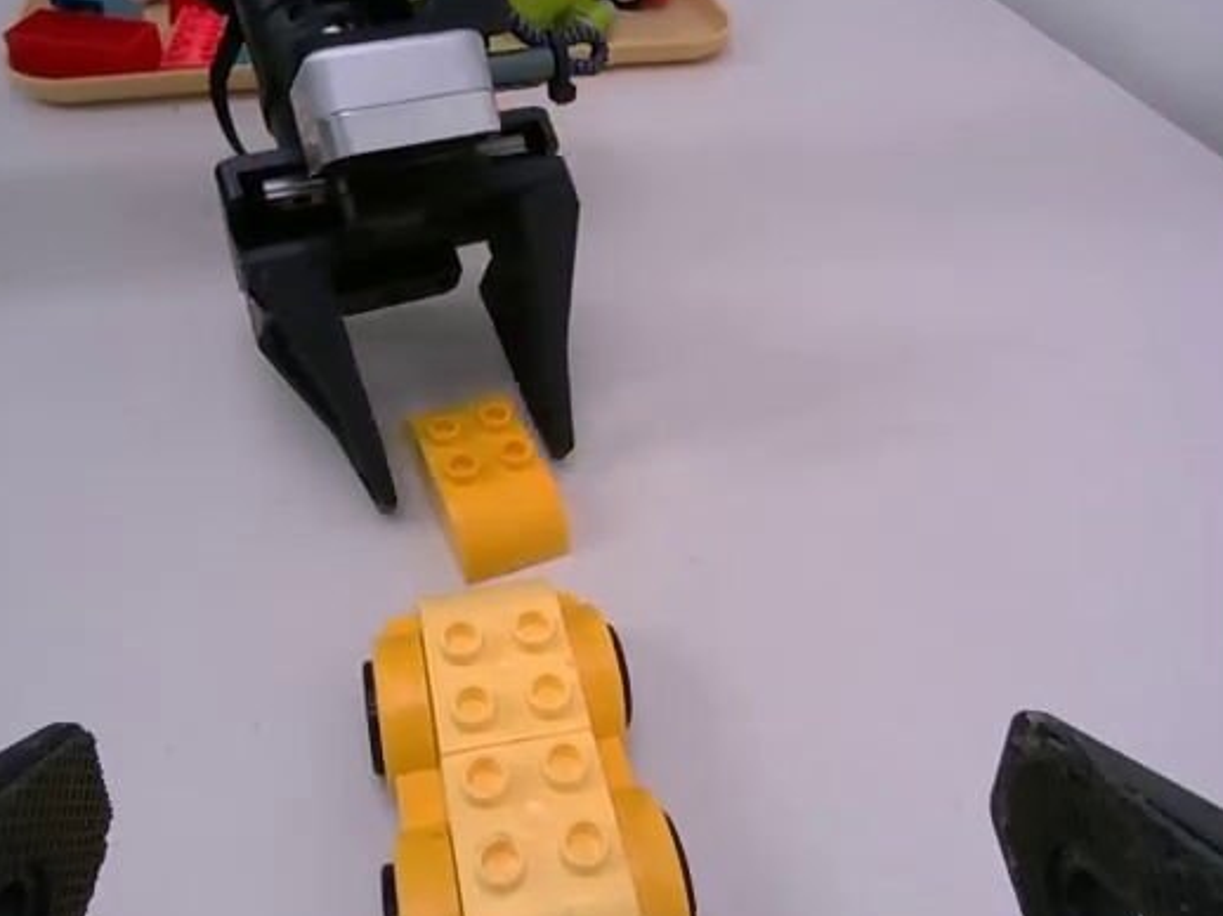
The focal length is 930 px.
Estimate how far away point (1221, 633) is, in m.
0.26
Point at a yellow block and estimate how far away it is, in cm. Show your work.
Pixel: (494, 485)
Edge pixels: (437, 502), (547, 465)
Size in pixels = sqrt((547 - 437)^2 + (502 - 465)^2) = 116 px
Physical size: about 3.4 cm
Depth = focal length * physical size / size in pixels = 930 * 3.4 / 116 = 27.3 cm
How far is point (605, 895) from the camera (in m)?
0.17
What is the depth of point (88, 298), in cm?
34.3
